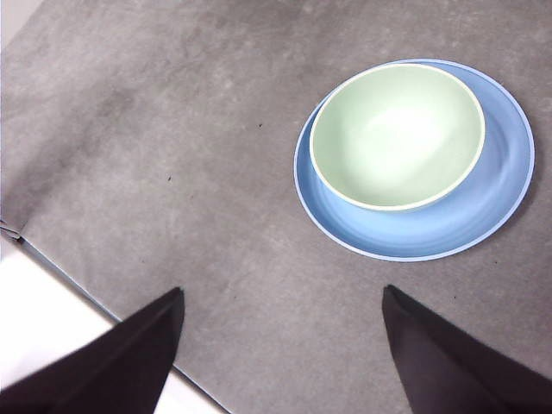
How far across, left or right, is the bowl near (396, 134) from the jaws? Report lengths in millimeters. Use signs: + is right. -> 111
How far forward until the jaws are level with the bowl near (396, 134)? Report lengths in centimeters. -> 27.8
